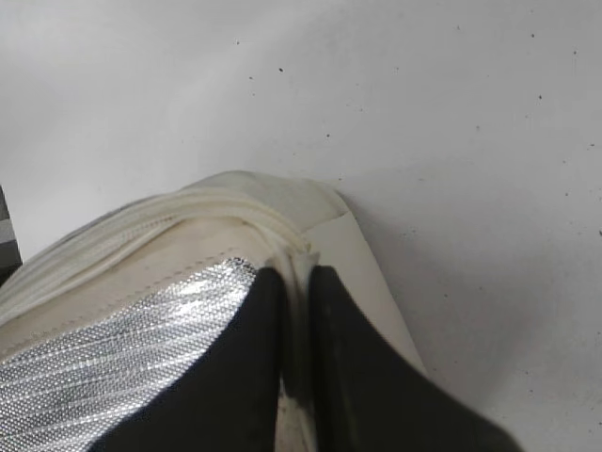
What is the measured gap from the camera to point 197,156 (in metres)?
0.257

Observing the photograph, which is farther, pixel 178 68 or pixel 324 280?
pixel 178 68

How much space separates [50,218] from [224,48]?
0.493 ft

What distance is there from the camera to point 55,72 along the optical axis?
0.289 meters

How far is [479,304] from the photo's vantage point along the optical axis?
0.215m

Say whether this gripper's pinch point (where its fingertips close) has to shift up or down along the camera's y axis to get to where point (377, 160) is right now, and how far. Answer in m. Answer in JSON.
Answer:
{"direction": "up", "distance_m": 0.050}

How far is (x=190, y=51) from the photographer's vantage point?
261mm

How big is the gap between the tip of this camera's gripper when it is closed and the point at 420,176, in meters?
0.124

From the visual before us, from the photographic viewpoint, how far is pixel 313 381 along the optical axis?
10.3 centimetres

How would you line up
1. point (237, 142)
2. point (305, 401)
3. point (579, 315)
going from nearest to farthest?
point (305, 401)
point (579, 315)
point (237, 142)

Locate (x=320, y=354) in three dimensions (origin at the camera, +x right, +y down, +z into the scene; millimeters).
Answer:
(3, 27, 86)

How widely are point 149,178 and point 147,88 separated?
0.052 metres

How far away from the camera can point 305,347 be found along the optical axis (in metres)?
0.105

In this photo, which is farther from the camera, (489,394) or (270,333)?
(489,394)

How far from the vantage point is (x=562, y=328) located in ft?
0.674

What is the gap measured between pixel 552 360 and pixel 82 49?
0.999ft

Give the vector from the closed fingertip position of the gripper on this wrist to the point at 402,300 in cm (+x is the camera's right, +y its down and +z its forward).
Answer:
(4.9, 1.9, 10.4)

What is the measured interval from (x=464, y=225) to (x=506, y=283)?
0.105 feet

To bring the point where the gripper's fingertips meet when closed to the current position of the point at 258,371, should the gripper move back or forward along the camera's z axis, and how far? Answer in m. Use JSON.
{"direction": "back", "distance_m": 0.047}

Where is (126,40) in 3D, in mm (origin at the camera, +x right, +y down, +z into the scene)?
(-103, -98, 273)

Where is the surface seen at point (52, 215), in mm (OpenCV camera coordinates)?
(-154, 4, 287)

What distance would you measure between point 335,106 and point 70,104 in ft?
0.547

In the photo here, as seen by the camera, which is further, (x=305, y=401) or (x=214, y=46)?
(x=214, y=46)

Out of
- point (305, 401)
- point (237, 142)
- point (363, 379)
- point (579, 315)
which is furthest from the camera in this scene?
point (237, 142)

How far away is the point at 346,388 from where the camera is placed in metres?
0.069

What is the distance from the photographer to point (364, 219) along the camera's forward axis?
232 millimetres

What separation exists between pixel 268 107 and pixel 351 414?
0.671ft
